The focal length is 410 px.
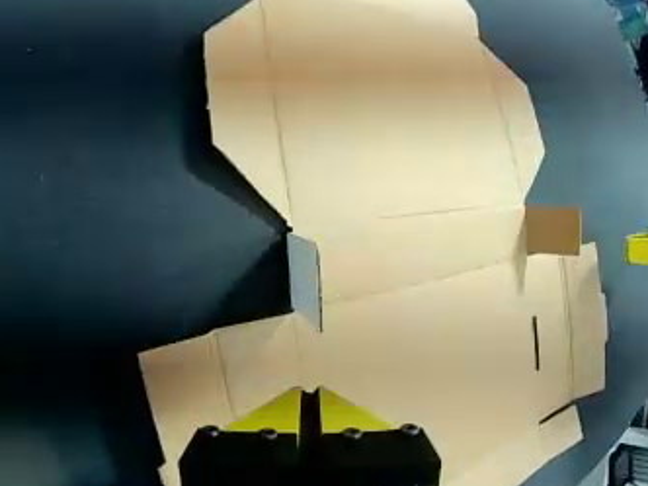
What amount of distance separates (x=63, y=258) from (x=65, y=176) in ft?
0.116

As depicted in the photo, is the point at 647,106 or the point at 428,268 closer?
the point at 428,268

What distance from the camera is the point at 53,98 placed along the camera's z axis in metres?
0.148

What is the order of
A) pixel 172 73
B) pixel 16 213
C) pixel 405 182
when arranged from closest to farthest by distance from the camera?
pixel 16 213 → pixel 172 73 → pixel 405 182

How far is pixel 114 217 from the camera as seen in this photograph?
159mm

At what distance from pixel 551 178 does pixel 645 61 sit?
13.706ft

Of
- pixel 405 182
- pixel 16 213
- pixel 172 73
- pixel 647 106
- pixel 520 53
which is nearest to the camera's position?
pixel 16 213

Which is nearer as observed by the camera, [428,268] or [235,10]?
[235,10]

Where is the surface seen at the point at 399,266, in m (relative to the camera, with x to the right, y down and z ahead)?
(0.041, 0.013, 0.223)

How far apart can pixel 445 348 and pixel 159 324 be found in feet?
0.533

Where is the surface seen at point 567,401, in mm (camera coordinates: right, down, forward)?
(214, 139, 298)

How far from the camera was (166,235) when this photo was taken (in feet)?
0.557

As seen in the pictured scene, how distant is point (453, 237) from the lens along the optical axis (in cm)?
24.5

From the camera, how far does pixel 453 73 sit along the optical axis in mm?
262

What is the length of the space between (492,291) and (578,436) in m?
0.179

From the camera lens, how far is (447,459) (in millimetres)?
229

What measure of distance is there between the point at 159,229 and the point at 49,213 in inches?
1.96

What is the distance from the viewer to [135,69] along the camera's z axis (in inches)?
6.58

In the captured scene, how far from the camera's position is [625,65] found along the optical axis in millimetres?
504

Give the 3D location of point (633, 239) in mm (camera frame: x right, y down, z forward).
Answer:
(254, -3, 269)

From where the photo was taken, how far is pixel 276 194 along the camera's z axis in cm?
19.1

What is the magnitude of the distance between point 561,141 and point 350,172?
0.806 ft
